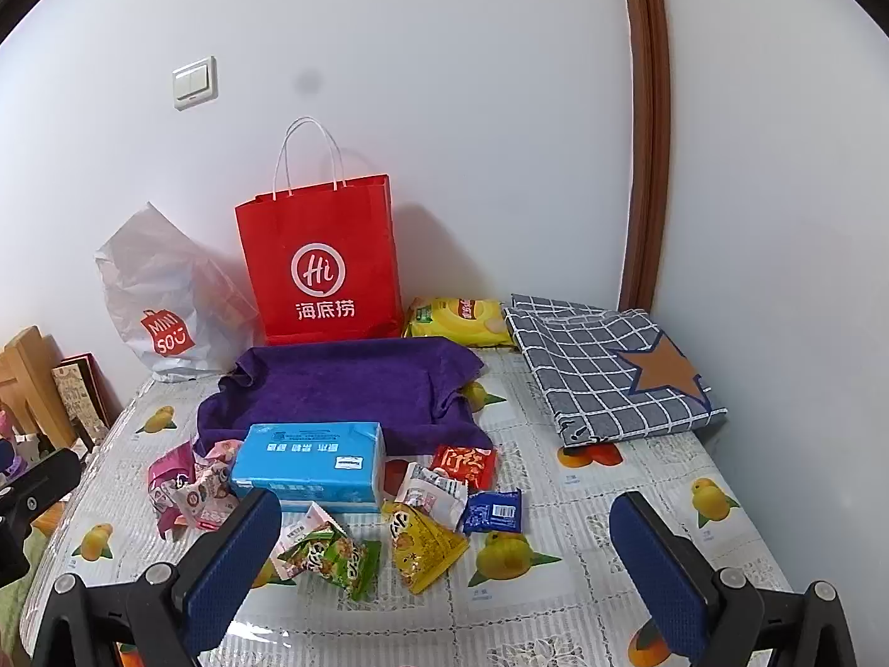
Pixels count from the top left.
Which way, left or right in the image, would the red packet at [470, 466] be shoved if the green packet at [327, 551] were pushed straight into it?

right

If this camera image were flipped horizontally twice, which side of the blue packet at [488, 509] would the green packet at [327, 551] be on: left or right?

left

